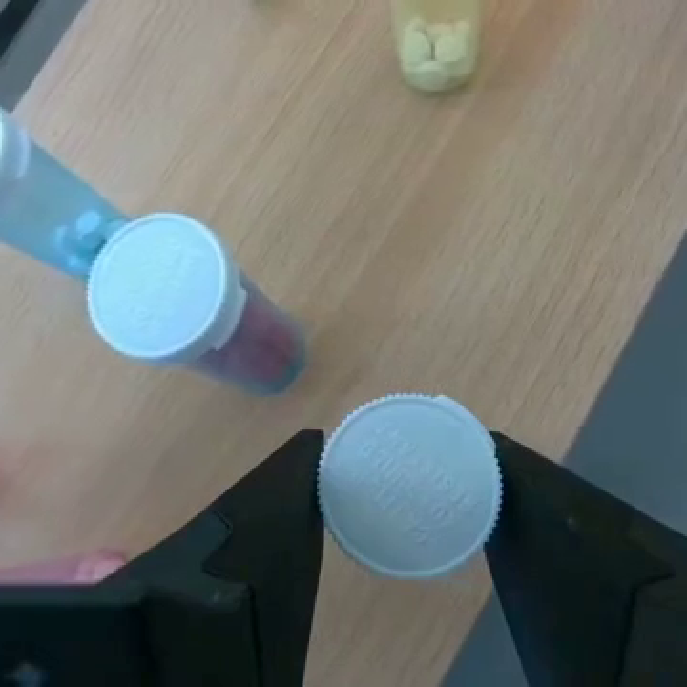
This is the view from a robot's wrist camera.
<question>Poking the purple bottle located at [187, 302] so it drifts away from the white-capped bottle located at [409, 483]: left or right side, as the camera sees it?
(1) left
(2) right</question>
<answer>(2) right</answer>
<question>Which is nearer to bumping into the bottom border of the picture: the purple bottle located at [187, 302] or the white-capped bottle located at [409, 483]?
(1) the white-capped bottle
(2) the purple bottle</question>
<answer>(1) the white-capped bottle</answer>
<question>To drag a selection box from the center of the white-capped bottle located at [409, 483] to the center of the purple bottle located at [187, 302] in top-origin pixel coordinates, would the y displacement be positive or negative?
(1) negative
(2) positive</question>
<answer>(1) negative</answer>
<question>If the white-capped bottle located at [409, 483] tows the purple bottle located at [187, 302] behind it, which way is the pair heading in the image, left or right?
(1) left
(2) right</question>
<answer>(2) right</answer>
